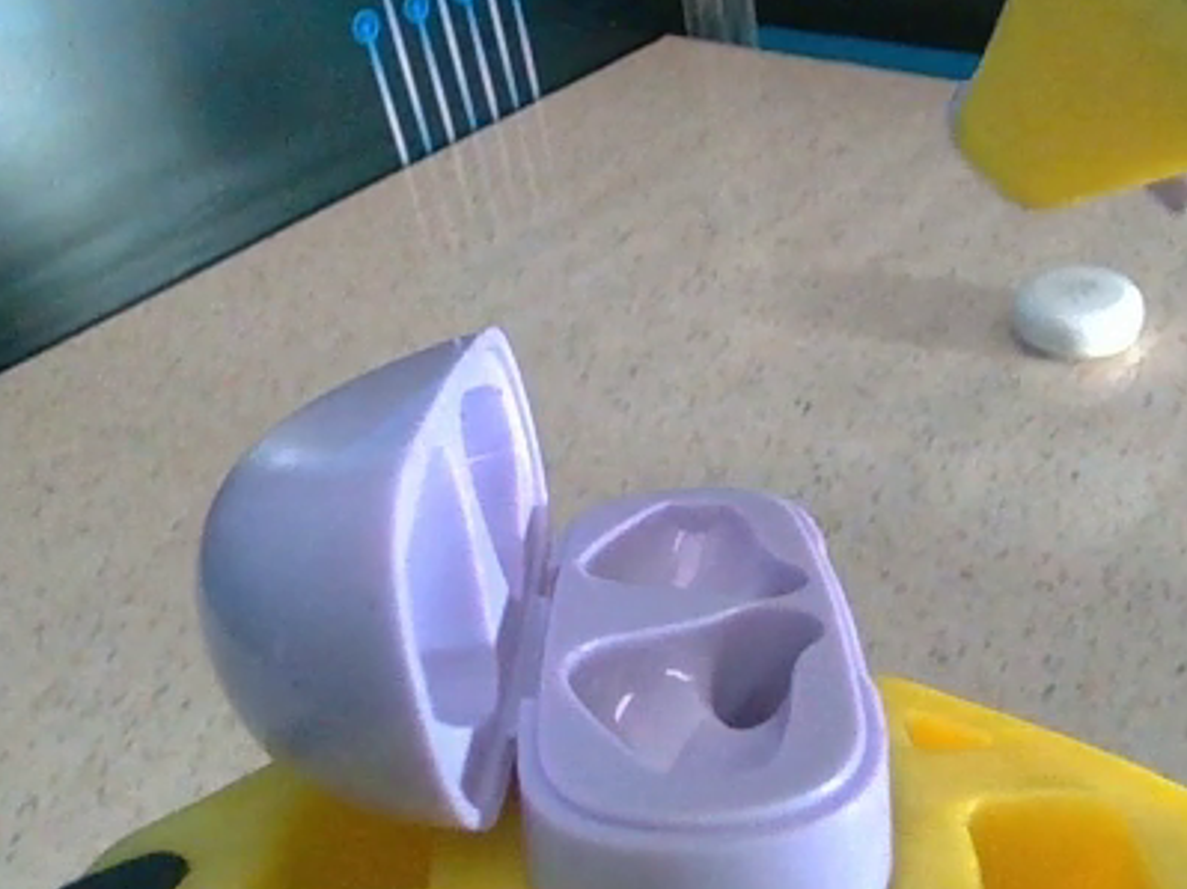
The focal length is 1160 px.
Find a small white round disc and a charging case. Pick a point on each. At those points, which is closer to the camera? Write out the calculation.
Small white round disc: pixel (1078, 313), depth: about 44.4 cm
Charging case: pixel (706, 744), depth: about 6.7 cm
Comparison: 6.7 < 44.4
Closer to the camera: charging case
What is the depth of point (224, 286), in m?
0.595
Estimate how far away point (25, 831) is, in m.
0.325
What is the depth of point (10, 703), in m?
0.367
